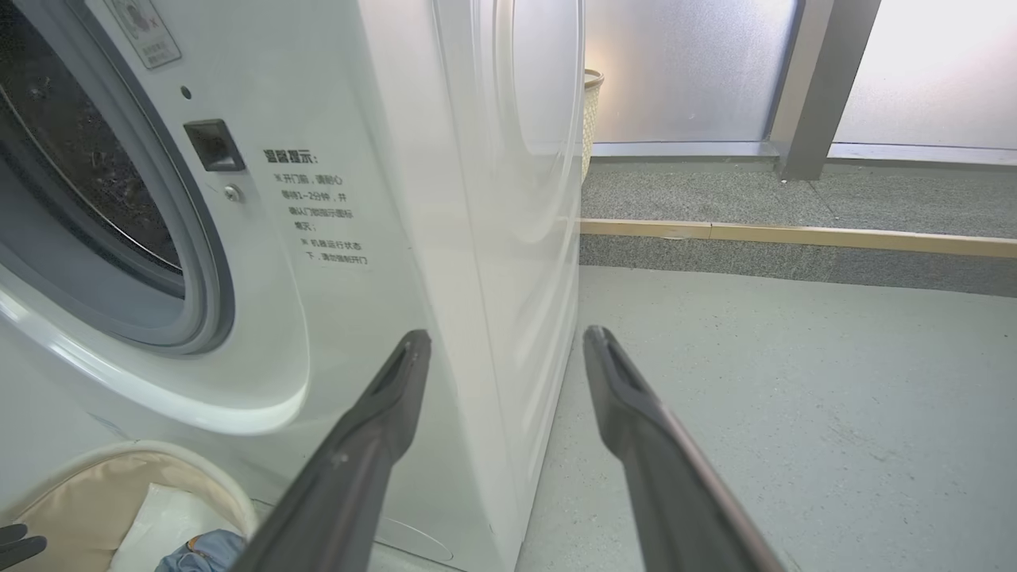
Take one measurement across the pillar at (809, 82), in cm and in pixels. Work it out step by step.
Physical span ~ 14.2 cm
Edge pixels: (785, 74), (849, 96)
Apparent span = sqrt((849 - 785)**2 + (96 - 74)**2) = 68 px
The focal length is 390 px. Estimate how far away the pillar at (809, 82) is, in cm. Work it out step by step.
Depth = focal length * physical span / apparent span = 390 * 14.2 / 68 = 81.4 cm
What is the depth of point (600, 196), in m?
0.951
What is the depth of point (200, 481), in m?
0.365
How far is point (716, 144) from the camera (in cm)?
101.0
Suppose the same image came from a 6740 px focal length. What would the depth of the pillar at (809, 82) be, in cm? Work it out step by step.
Depth = focal length * physical span / apparent span = 6740 * 14.2 / 68 = 1407.5 cm
